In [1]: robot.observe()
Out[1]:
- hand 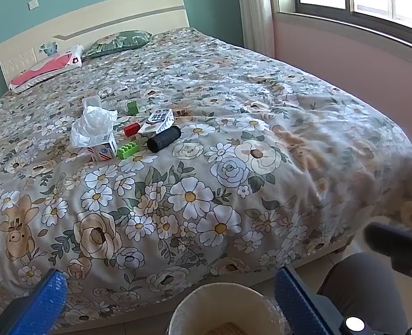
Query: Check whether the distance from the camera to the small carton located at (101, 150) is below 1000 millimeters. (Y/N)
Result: Y
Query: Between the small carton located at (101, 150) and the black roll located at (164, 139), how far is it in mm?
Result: 145 millimeters
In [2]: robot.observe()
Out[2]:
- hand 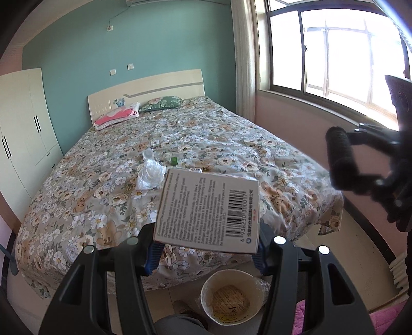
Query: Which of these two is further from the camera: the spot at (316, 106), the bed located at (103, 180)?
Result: the spot at (316, 106)
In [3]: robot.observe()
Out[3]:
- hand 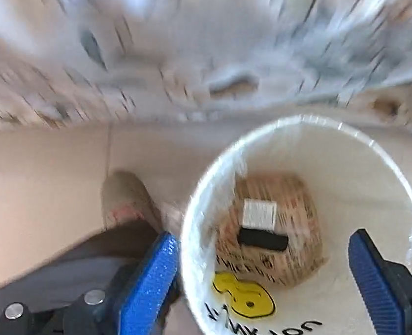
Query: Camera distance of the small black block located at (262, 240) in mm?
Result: 509 millimeters
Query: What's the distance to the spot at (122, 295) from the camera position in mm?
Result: 82 millimeters
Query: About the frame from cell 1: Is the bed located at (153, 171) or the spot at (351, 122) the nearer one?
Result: the bed located at (153, 171)
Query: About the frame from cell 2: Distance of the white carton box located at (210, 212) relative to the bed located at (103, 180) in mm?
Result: 823 millimeters
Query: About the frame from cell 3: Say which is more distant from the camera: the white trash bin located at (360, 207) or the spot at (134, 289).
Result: the white trash bin located at (360, 207)
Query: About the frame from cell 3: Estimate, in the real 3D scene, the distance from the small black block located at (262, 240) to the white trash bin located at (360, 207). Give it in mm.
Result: 207 millimeters
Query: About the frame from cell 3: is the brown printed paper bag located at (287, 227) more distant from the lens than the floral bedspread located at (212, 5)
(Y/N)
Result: Y
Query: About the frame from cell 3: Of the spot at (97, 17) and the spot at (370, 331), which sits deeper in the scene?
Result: the spot at (370, 331)
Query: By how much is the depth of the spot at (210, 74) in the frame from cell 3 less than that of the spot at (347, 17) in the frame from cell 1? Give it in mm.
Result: 1237 millimeters
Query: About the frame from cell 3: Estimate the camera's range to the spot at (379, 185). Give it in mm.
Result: 286 millimeters
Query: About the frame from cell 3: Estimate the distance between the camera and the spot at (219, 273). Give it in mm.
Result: 396 millimeters
